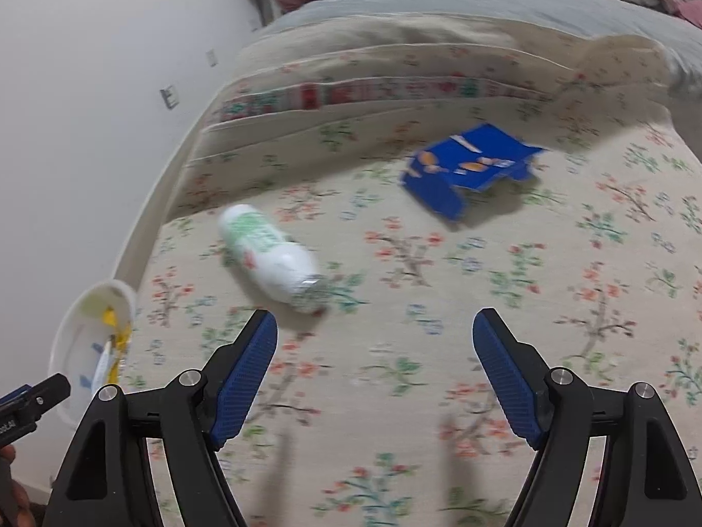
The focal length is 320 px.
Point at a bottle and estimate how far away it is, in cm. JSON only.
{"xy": [284, 269], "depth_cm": 18.4}
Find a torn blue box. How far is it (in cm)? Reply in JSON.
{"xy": [480, 156], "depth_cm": 24.1}
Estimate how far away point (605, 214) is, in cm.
20.2
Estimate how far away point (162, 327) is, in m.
0.205
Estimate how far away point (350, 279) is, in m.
0.210
